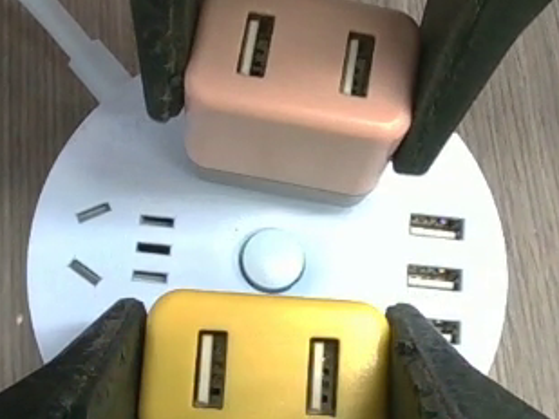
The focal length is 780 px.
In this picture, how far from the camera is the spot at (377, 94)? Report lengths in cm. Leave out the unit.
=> 13.3
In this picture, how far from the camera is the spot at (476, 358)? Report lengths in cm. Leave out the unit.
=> 17.4
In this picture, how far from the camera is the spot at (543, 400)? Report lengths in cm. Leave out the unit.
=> 20.6
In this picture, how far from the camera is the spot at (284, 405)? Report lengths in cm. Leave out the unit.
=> 12.2
